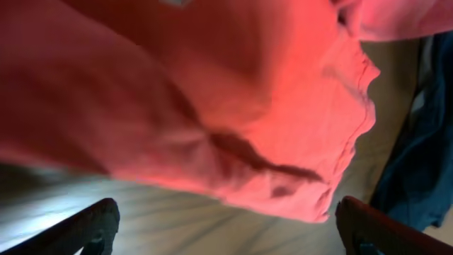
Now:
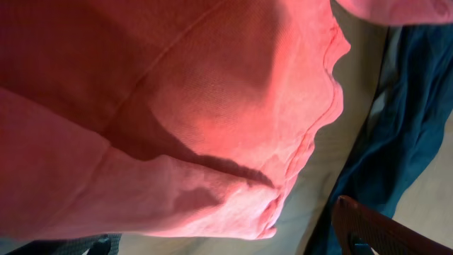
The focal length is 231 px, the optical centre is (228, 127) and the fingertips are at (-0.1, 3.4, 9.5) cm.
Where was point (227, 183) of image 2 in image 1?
[295, 181]
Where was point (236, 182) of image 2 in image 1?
[300, 180]
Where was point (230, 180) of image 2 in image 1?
[296, 179]
